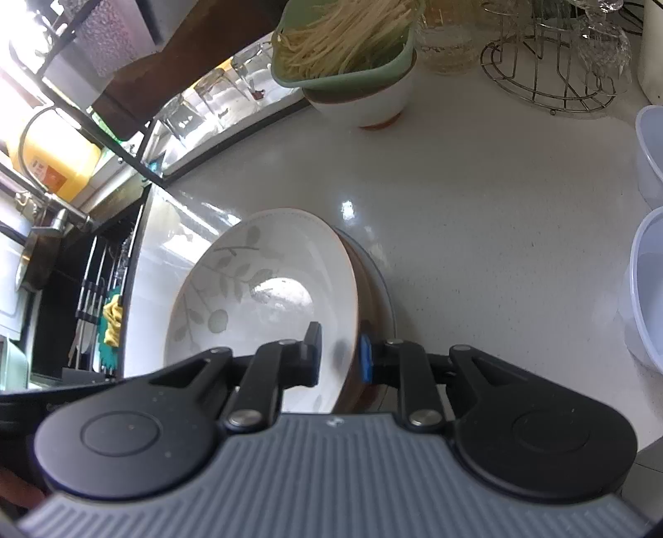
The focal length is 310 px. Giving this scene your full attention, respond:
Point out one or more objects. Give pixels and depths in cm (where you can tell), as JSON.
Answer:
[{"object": "blue-rimmed plate", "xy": [383, 286]}, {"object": "leaf plate", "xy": [264, 286], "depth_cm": 20.3}]

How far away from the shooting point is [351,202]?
27.5 cm

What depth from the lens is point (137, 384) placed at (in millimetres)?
59

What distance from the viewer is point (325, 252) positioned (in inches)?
6.72

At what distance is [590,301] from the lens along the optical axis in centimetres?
15.8

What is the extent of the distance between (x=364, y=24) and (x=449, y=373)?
24.3 centimetres

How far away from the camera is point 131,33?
221 millimetres

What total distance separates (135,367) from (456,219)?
39.2cm

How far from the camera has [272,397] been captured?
0.206ft

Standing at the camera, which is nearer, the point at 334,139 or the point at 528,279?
the point at 528,279

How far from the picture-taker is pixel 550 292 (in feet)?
0.57

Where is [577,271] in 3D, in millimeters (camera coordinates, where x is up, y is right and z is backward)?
(-13, 175, -171)

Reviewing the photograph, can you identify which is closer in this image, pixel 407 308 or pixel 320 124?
pixel 407 308

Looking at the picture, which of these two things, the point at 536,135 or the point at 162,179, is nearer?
the point at 536,135

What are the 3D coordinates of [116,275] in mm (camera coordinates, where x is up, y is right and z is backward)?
(-45, -455, -514)

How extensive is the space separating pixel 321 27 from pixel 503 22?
0.681ft

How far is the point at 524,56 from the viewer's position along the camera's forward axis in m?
0.26

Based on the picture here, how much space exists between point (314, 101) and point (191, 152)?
25.0 cm
